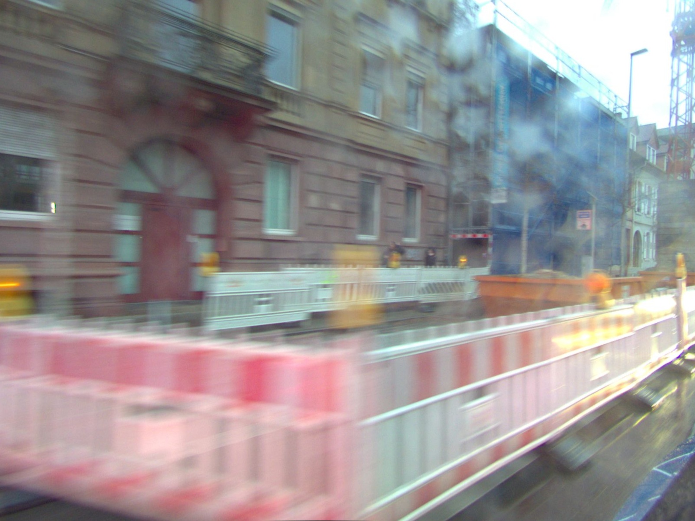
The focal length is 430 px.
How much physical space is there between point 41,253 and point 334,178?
7.05m

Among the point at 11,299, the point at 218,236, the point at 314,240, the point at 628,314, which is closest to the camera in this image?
the point at 11,299

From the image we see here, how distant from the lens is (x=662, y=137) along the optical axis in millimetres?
37815

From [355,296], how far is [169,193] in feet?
15.4

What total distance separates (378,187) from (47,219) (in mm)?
8953

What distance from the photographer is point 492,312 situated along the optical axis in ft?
25.3

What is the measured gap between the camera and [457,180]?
53.4 ft

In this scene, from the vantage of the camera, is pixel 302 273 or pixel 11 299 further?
pixel 302 273

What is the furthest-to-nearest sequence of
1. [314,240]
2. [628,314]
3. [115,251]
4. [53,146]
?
[314,240] > [115,251] > [53,146] > [628,314]

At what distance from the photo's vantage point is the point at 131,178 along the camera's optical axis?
8.82 m

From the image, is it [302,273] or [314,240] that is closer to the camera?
[302,273]

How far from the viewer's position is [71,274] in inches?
290

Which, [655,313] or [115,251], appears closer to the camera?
[655,313]

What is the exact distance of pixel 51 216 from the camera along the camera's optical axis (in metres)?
7.43

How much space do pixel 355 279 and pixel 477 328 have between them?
277 centimetres

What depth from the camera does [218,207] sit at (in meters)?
10.2

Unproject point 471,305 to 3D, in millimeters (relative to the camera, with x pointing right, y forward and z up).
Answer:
(2996, 10731, -1055)

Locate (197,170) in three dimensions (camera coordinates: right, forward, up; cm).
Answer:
(-347, 978, 201)

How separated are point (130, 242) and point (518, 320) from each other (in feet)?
25.3

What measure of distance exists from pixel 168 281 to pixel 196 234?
122 cm

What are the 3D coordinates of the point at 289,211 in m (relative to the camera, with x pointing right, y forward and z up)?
(-1.57, 11.46, 1.27)

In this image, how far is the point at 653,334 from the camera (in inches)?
220

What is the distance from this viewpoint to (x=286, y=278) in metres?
7.72
